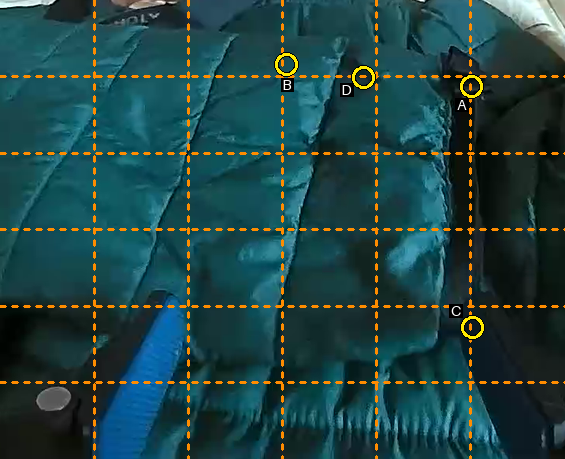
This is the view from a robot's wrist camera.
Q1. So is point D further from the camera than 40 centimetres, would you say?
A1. no

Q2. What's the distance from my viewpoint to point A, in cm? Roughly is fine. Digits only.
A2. 16

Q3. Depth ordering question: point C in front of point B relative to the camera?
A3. yes

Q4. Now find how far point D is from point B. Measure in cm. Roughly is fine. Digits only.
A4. 3

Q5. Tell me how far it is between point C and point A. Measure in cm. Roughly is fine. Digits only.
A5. 10

